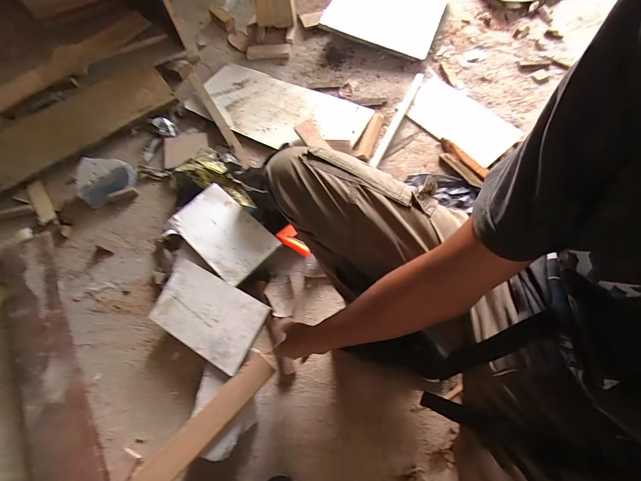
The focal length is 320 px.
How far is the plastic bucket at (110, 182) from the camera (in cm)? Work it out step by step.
Edges: (75, 182), (137, 182)
Physical span: about 17.3 cm
Apparent span = 137 - 75 = 62 px
Depth = focal length * physical span / apparent span = 320 * 17.3 / 62 = 89.3 cm
